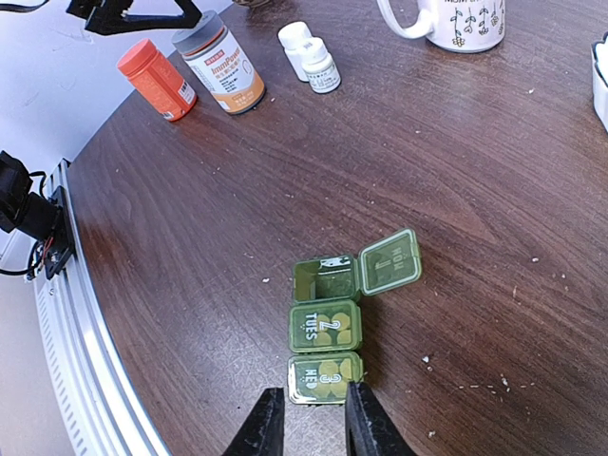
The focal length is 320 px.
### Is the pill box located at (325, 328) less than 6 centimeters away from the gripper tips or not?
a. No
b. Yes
a.

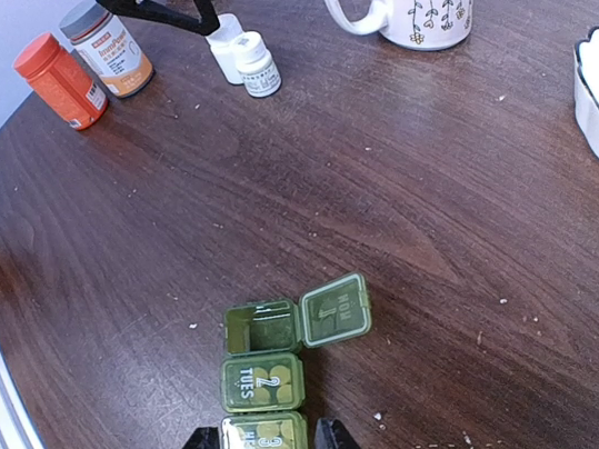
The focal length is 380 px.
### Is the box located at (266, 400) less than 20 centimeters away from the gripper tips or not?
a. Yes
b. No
a.

